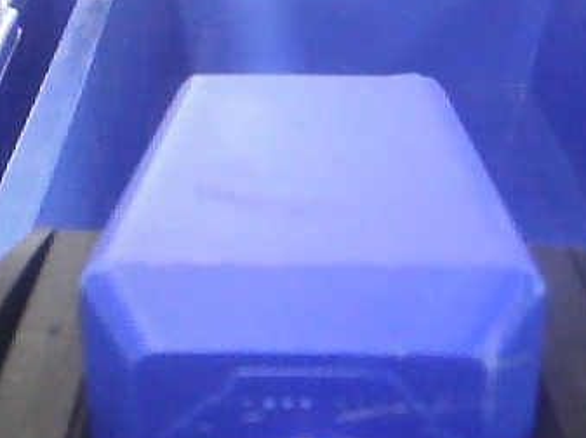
Operator: how far past the point at (520, 317) is the point at (139, 11), depth-wise
In millimetres, please. A rough figure will do. Answer in JSON.
Robot: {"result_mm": 441}
Operator: How far does the camera sit from the point at (428, 348) (millimetres)? A rough figure will do. Answer in JSON.
Robot: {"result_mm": 75}
Operator: At what distance from the camera does the point at (371, 265) appear (millimetres)? A rough figure will do. Answer in JSON.
Robot: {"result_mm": 82}
Operator: how far between the point at (371, 265) and the point at (548, 56)
In millimetres, please. A rough figure will do. Answer in JSON.
Robot: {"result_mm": 638}
Operator: What distance is the point at (312, 305) from the camera at (millimetres)? A rough figure will do. Answer in JSON.
Robot: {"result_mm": 79}
Operator: Depth estimate for the point at (14, 202), please. In millimetres, please. A rough figure will do. Answer in JSON.
Robot: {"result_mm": 307}
